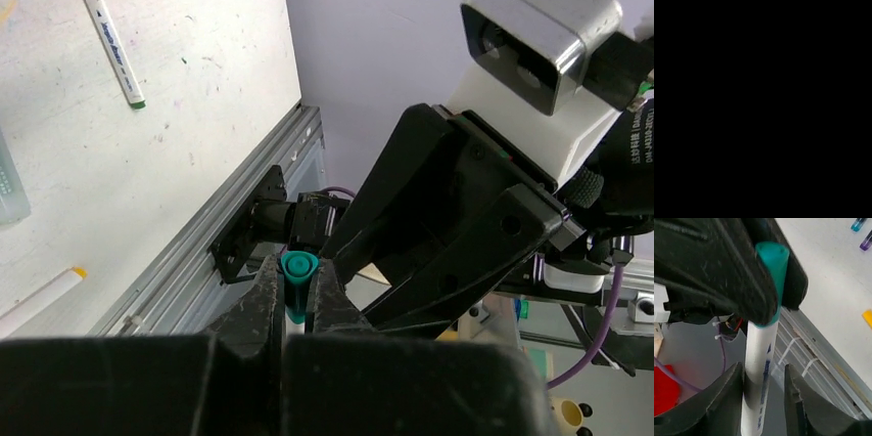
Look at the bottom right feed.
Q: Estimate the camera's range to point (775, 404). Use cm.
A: approximately 49.9 centimetres
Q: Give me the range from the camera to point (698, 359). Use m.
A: approximately 0.743 metres
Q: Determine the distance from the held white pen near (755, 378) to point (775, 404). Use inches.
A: approximately 15.3 inches
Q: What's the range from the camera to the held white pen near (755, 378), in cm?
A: approximately 13.0 centimetres
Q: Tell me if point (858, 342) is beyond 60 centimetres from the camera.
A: no
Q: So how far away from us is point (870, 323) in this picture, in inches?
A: approximately 12.8 inches
